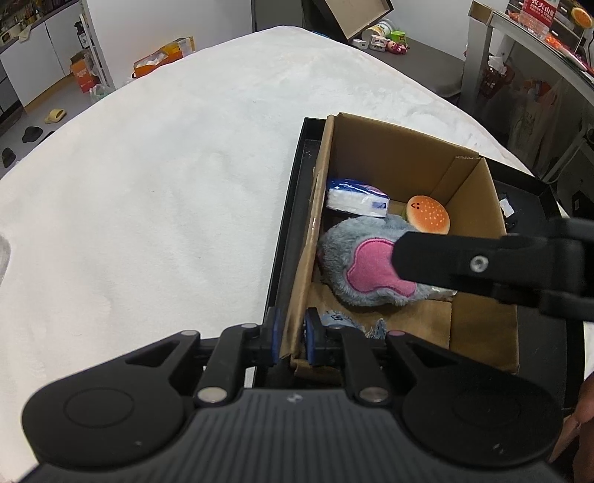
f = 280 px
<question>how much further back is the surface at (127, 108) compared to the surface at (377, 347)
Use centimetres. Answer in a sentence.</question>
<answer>Relative to the camera, the surface at (127, 108) is deeper than the surface at (377, 347) by 31.8 cm.</answer>
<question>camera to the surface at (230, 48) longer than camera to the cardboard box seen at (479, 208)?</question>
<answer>Yes</answer>
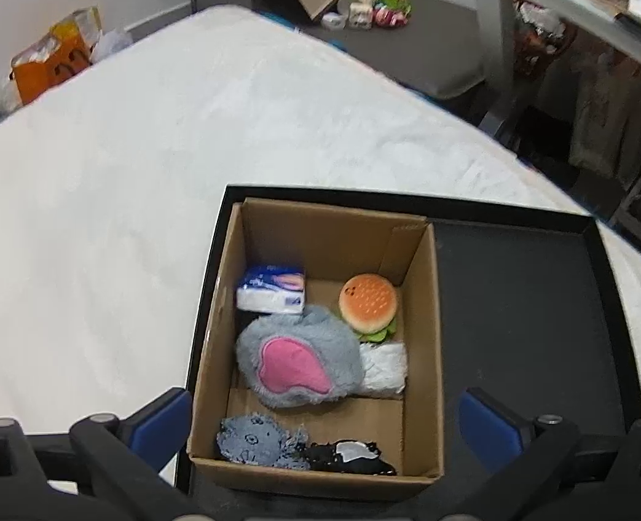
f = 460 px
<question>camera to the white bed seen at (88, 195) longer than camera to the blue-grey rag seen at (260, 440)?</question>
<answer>Yes</answer>
